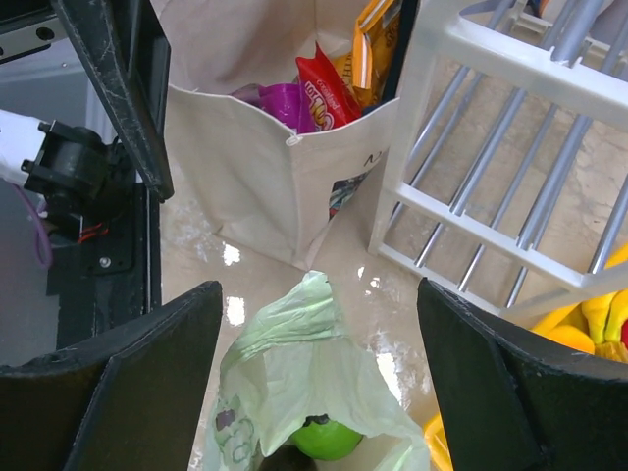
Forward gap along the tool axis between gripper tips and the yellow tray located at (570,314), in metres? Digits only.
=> 0.138
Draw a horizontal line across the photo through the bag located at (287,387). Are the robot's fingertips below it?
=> no
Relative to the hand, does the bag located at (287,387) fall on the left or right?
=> left
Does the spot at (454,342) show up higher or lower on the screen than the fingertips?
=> lower
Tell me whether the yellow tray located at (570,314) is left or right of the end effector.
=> right
